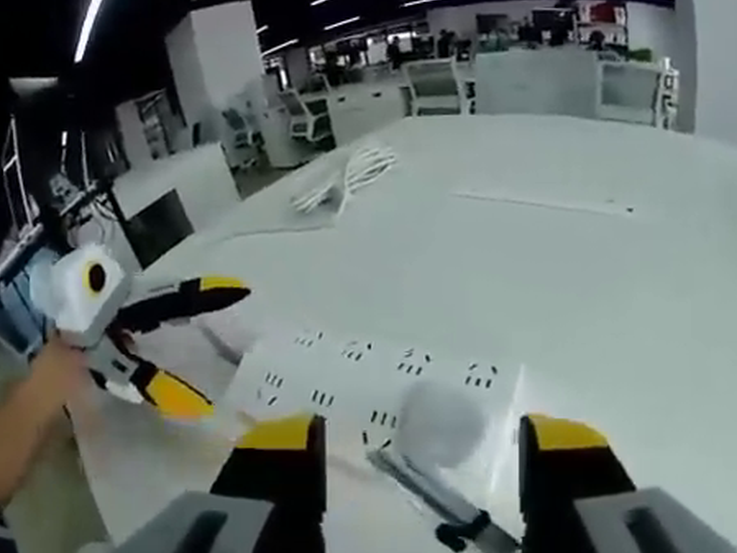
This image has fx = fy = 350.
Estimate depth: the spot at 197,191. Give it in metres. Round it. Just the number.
2.0

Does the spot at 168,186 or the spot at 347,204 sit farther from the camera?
spot at 168,186

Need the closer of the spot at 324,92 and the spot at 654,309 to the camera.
spot at 654,309

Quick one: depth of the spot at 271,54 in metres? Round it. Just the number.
4.6

